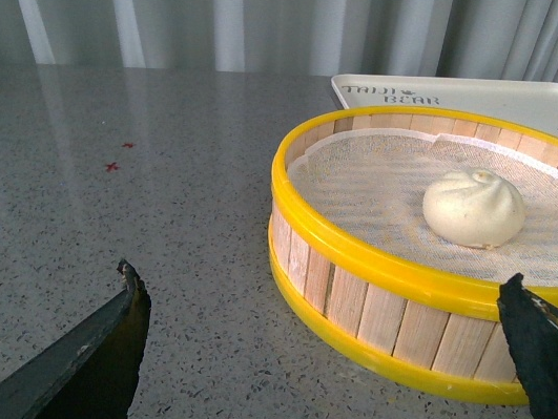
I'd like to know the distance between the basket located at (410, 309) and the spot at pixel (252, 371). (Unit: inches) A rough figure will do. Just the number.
3
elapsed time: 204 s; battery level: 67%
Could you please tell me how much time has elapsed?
204 seconds.
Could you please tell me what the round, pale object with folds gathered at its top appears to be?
It appears to be a steamed bun.
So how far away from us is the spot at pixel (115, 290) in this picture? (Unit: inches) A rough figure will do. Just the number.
10
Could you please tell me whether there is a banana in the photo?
No, there isn't.
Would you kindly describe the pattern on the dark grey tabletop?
The tabletop has a fine speckled pattern.
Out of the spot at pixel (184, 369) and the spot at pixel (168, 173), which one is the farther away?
spot at pixel (168, 173)
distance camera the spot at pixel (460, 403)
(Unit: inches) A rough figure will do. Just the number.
8
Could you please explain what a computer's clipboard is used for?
It temporarily holds copied or cut content so that it can be pasted elsewhere.
